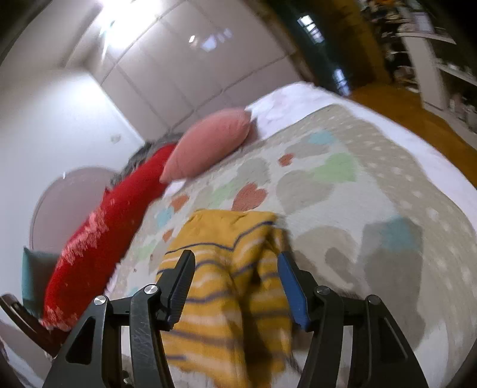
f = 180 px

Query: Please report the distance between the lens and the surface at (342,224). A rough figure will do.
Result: Approximately 214 mm.
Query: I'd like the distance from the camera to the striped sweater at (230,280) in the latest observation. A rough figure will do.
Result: Approximately 198 mm.
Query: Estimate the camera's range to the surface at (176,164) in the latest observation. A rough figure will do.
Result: Approximately 680 mm.
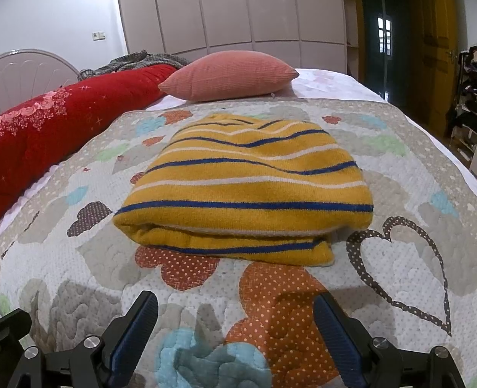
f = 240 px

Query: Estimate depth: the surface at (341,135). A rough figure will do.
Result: Approximately 400 mm.
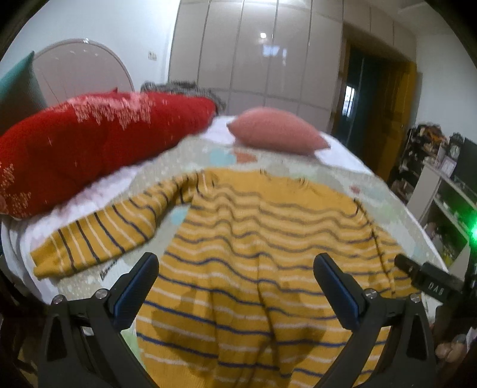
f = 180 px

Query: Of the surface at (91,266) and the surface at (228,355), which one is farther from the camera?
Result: The surface at (91,266).
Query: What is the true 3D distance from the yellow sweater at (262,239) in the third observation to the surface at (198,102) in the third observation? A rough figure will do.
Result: Approximately 893 mm.
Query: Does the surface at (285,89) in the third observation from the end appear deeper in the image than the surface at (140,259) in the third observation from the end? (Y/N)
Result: Y.
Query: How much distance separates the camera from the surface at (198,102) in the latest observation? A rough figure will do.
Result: Approximately 890 mm.
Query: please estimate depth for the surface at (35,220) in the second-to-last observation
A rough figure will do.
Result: Approximately 302 mm.
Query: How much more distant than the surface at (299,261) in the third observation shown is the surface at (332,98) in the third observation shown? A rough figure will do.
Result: Approximately 1552 mm.
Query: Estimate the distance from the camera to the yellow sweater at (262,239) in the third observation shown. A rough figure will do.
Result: Approximately 276 mm.
